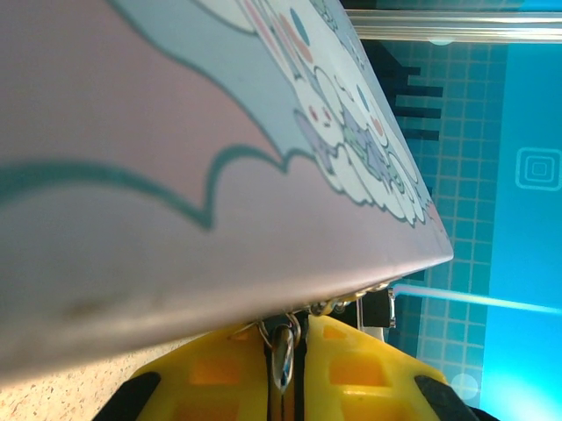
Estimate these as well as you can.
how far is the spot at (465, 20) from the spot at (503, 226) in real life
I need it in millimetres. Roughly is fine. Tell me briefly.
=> I get 384 millimeters.
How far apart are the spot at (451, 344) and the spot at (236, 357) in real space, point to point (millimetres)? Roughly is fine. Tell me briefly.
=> About 650 millimeters, straight-line.
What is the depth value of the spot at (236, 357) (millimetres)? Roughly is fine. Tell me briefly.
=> Estimated at 69 millimeters.
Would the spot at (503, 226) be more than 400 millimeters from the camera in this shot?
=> yep
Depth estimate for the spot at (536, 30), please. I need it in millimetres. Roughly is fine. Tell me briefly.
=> That's 608 millimeters.
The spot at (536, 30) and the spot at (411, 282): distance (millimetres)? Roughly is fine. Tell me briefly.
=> Looks like 507 millimeters.
